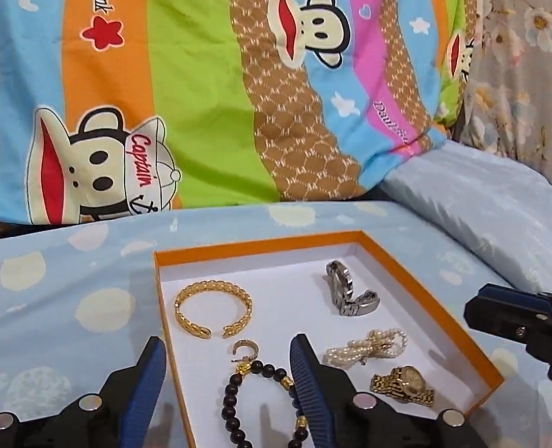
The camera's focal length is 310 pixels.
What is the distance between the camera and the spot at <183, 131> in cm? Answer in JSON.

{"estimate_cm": 42}

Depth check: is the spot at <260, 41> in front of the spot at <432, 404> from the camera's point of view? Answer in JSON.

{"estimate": false}

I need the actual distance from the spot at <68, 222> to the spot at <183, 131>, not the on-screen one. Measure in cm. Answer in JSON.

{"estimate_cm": 20}

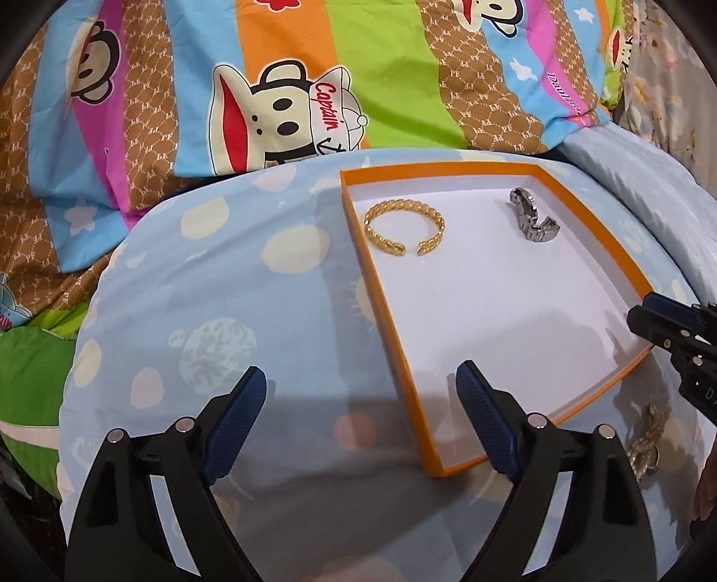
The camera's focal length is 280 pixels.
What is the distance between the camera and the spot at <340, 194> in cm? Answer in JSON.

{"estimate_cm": 23}

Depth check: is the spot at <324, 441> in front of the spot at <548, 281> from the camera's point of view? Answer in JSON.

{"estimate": true}

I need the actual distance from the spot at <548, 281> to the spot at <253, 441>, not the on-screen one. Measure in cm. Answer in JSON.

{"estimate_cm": 21}

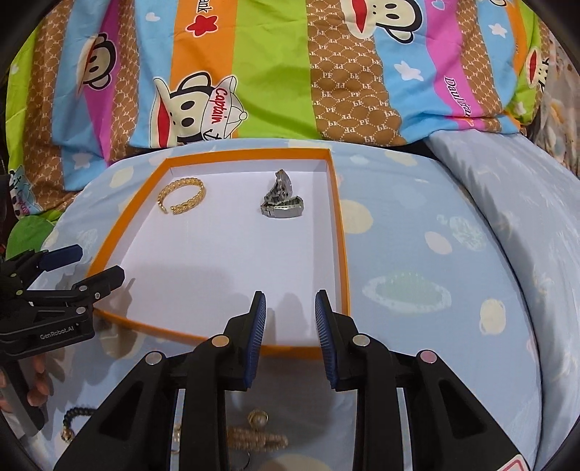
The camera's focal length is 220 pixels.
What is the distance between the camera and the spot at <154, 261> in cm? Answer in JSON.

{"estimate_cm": 18}

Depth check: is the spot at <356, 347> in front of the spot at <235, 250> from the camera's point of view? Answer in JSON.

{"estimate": true}

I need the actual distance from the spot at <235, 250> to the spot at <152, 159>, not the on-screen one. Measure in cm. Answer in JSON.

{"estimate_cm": 27}

